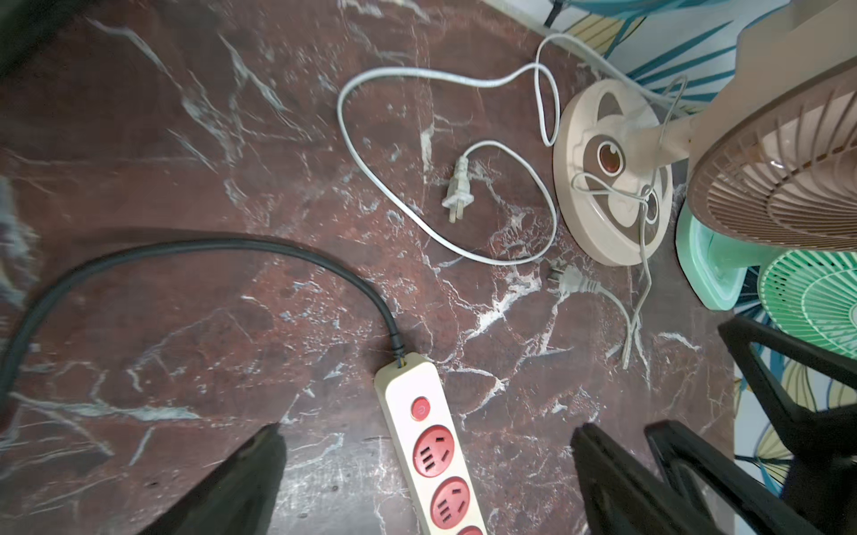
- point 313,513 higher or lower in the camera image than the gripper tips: lower
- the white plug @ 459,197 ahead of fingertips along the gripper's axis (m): 0.195
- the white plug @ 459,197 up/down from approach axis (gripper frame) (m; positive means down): -0.020
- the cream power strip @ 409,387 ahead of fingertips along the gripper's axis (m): 0.105
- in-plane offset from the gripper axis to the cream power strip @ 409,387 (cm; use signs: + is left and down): (1.4, 9.4)
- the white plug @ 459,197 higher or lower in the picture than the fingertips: higher
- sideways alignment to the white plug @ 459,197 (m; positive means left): -0.028
